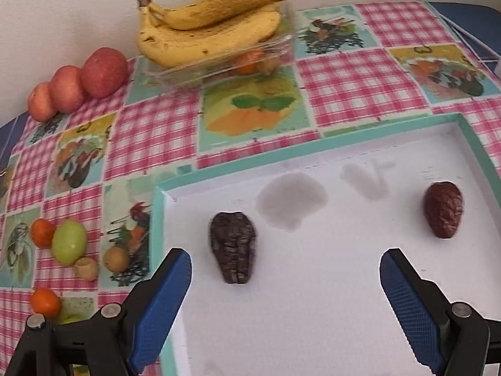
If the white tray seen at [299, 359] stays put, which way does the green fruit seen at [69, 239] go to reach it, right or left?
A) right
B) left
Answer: A
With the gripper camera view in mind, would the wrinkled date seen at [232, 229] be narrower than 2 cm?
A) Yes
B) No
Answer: B
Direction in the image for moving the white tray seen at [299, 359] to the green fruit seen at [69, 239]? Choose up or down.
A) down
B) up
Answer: B
